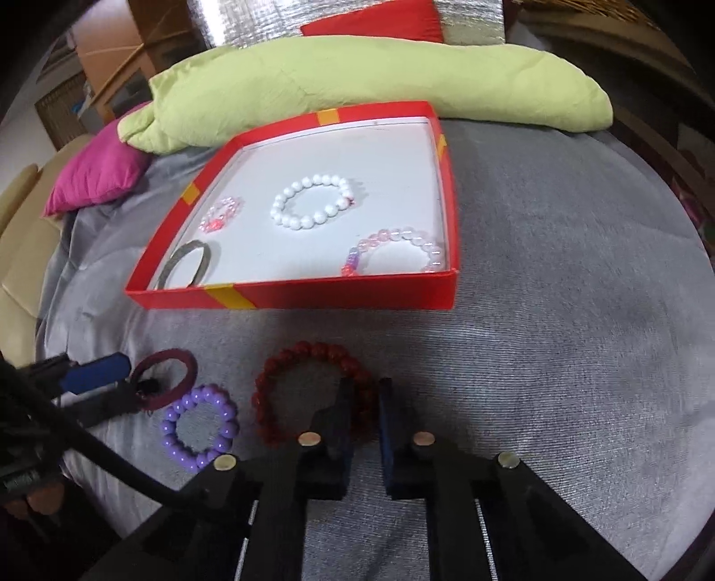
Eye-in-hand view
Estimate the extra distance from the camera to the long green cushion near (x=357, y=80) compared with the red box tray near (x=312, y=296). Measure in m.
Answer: About 0.095m.
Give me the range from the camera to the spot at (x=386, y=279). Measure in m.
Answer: About 0.123m.
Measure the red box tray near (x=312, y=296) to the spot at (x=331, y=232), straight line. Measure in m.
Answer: About 0.061m.
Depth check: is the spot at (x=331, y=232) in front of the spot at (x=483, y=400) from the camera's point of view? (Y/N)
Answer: N.
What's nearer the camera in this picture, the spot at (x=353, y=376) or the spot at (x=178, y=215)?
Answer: The spot at (x=353, y=376).
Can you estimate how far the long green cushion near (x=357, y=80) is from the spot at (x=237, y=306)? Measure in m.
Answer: About 0.293m.
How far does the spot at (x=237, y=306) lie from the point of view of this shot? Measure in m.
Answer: About 0.165m.
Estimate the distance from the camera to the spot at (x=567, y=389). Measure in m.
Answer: About 0.105m.
